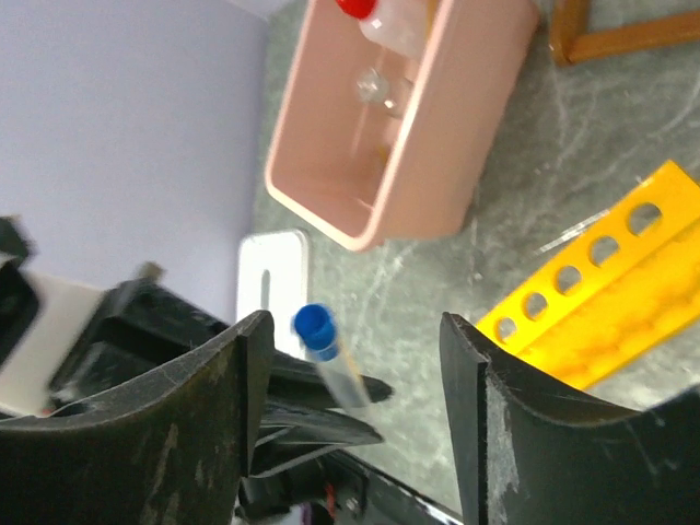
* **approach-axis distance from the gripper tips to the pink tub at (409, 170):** 24.2 centimetres
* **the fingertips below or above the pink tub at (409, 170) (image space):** below
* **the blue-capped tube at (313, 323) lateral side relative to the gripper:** left
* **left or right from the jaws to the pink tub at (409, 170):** right
